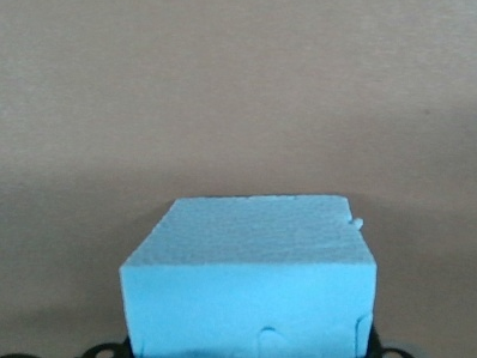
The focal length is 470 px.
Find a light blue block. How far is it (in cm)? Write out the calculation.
Position in the image: (247, 290)
Opposite edges: (126, 317), (370, 317)
Apparent size = 370 − 126 = 244 px
Actual size ≈ 5.8 cm
Depth = focal length × actual size ÷ apparent size = 470 × 5.8 ÷ 244 = 11.2 cm
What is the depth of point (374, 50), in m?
0.165
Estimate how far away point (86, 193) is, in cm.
15.8
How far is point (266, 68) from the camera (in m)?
0.162
